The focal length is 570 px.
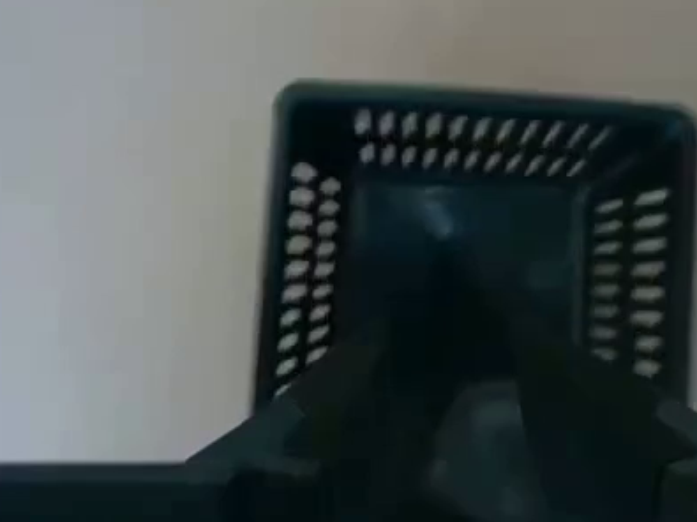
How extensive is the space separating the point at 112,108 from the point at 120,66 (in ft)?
0.054

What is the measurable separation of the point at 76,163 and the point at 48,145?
13 millimetres

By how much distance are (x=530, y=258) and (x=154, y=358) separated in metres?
0.141

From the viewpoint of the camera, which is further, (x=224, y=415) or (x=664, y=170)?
(x=224, y=415)

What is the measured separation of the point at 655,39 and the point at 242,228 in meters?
0.169

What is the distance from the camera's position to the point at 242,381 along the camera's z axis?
0.215 metres

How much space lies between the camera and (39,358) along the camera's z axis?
0.223m

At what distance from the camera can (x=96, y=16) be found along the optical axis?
0.726 feet

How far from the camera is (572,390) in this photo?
0.076 meters

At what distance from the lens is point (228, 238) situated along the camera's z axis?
0.216 metres

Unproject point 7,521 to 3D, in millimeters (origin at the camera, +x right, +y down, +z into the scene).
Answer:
(-21, 16, 38)

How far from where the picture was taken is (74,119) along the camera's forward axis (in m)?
0.222

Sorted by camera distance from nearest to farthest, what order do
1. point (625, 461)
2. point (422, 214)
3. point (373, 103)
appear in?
point (625, 461) < point (373, 103) < point (422, 214)

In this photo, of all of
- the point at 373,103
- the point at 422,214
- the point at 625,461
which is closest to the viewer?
the point at 625,461

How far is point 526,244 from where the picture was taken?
0.190m

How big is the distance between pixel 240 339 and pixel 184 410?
0.033 m

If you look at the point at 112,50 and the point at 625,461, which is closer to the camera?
the point at 625,461

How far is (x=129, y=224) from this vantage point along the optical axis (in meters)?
0.220

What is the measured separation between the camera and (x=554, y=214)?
189mm

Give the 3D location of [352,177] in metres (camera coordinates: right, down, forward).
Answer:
(0.002, -0.028, 0.190)

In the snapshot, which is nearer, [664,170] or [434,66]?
[664,170]

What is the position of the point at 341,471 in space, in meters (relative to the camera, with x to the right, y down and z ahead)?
(-0.001, 0.023, 0.064)

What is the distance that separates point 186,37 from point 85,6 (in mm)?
41
